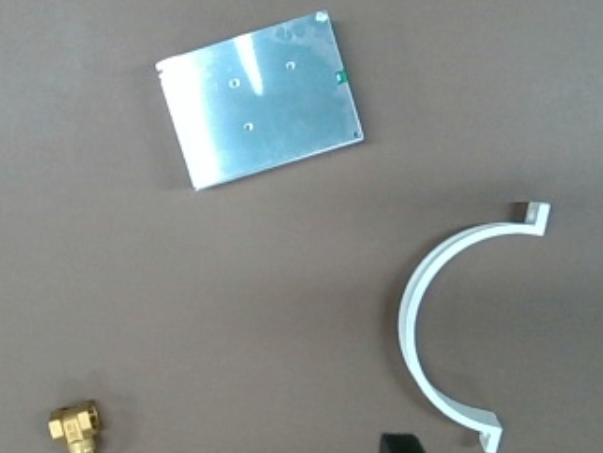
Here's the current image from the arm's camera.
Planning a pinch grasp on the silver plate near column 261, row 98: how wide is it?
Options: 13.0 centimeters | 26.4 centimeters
13.0 centimeters
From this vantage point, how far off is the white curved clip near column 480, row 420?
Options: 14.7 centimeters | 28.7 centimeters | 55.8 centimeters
55.8 centimeters
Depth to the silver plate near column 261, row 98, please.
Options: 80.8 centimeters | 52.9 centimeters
52.9 centimeters
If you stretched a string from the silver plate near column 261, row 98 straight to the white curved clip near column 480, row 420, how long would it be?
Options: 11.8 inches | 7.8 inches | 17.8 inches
11.8 inches
